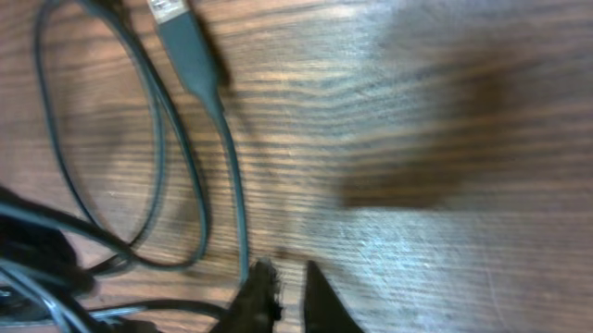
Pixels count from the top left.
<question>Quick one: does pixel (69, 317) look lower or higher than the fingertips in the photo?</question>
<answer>lower</answer>
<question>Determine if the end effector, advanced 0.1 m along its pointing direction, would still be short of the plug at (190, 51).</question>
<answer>nope</answer>
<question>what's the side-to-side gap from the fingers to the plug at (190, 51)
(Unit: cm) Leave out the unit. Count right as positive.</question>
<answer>-3.8</answer>
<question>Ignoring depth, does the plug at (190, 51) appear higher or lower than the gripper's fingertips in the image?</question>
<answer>higher</answer>
